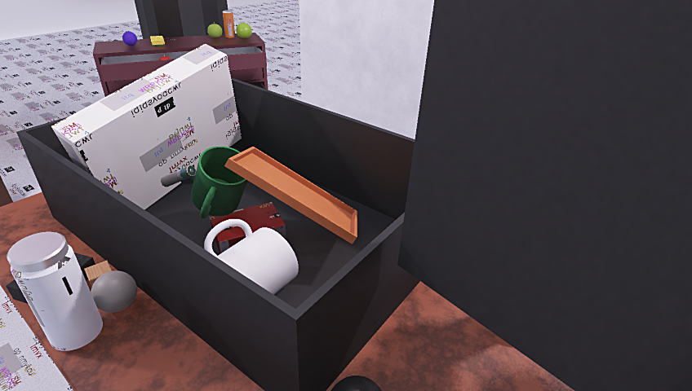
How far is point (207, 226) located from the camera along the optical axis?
0.763 metres

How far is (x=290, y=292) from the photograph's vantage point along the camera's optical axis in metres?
0.641

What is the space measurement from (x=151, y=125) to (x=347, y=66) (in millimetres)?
600

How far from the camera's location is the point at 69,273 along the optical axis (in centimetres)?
49.8

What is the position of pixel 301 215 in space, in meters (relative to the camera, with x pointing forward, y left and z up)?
(0.801, 0.083, -0.037)

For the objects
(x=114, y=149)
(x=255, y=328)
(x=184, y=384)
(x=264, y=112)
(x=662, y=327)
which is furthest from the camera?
(x=264, y=112)

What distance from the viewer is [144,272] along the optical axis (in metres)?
0.595

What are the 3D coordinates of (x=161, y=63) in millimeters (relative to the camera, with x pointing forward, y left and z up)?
(2009, 865, 623)

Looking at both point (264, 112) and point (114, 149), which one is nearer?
point (114, 149)

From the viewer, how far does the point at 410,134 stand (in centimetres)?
110.6

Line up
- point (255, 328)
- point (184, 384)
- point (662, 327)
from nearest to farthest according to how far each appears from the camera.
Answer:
point (662, 327), point (255, 328), point (184, 384)

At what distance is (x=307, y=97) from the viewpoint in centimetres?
130.2

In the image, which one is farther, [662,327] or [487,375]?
[487,375]

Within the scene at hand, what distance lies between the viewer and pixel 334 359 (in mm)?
499

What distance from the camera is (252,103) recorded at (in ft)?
2.978

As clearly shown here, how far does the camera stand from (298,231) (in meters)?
0.760

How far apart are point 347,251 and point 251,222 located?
6.61 inches

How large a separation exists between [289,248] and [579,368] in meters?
0.375

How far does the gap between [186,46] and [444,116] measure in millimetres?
2091

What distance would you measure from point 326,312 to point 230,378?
0.601ft

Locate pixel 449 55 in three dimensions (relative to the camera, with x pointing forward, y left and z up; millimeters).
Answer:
(361, -87, 118)

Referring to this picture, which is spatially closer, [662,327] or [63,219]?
[662,327]

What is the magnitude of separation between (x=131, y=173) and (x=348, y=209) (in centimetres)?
37.3
